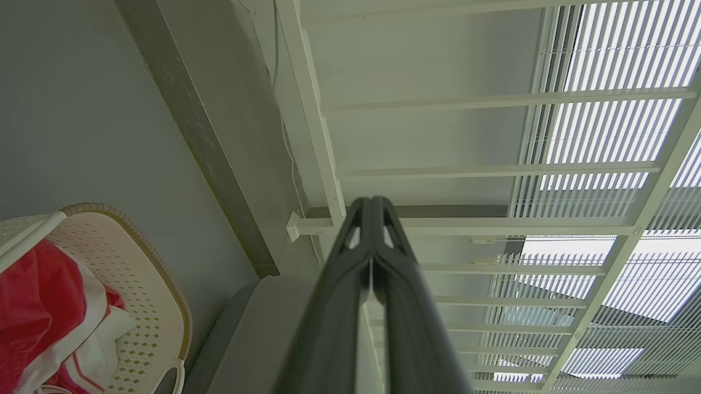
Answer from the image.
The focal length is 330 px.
viewer distance to the spot at (492, 340)	4.6ft
which nearer the spot at (624, 298) or the spot at (503, 376)	The spot at (624, 298)
estimated depth of the spot at (47, 317)	1.1ft
the spot at (684, 18) depth (from camera)	2.1ft
deeper of the spot at (674, 370) and the spot at (314, 85)	The spot at (674, 370)
